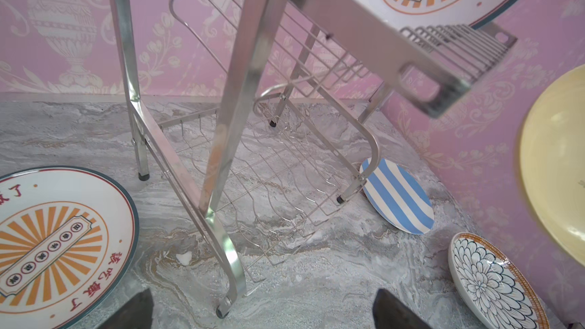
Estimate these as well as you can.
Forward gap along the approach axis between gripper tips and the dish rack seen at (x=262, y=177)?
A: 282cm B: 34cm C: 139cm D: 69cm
B
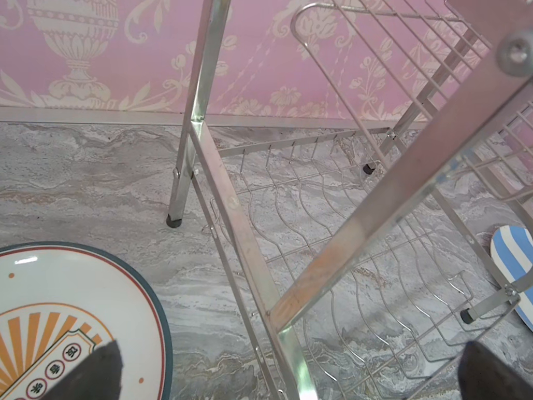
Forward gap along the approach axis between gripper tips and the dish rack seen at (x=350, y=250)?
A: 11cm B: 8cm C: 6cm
C
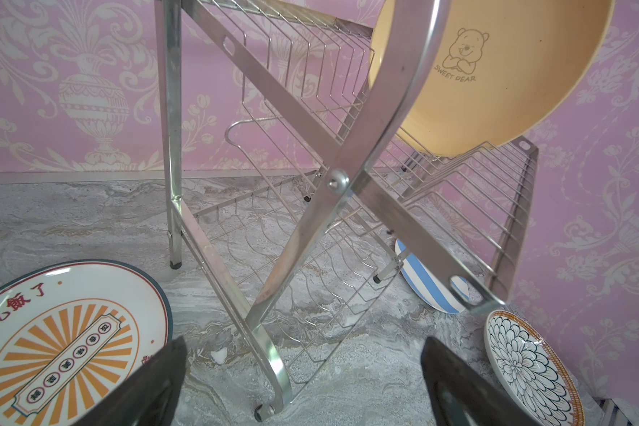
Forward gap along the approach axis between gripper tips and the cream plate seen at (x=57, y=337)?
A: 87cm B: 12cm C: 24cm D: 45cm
B
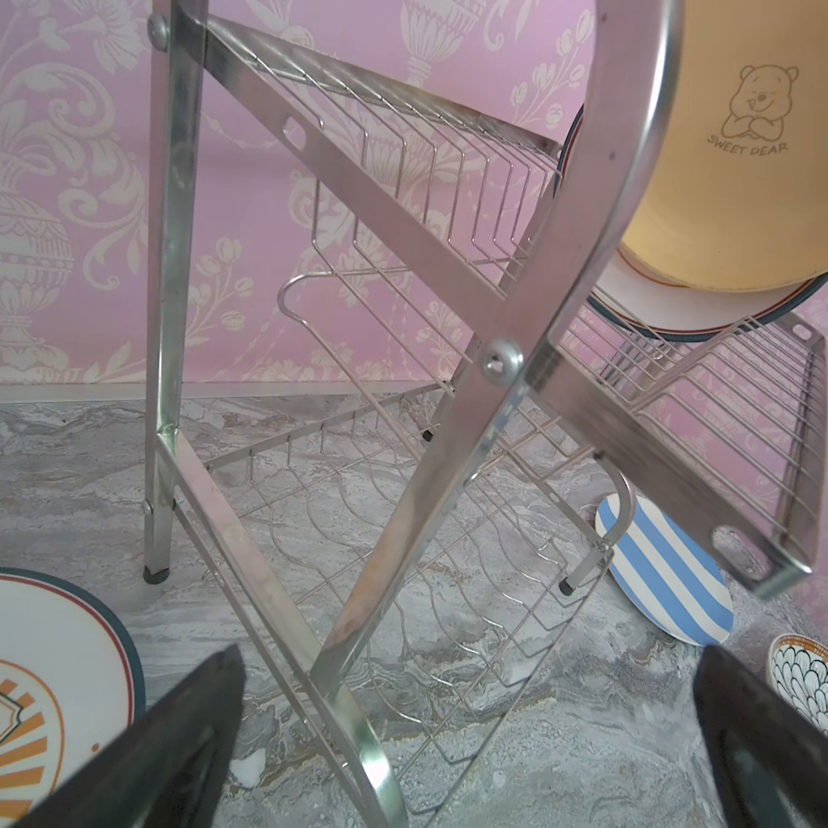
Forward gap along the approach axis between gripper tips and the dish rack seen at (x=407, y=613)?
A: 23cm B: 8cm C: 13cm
A
